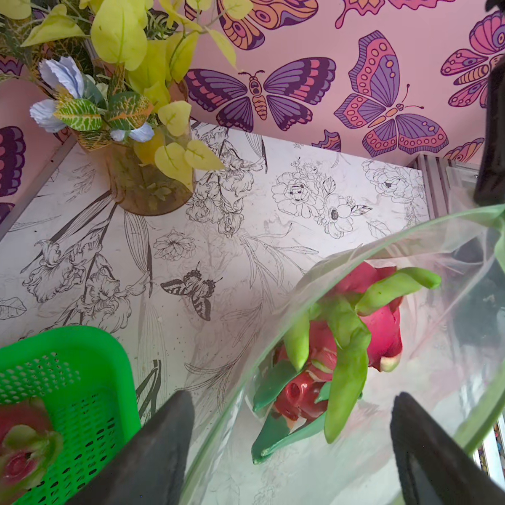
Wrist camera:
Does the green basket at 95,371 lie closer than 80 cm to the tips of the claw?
Yes
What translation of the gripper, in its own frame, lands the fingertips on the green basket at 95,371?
Left by 22.9 cm, down by 17.9 cm and forward by 16.9 cm
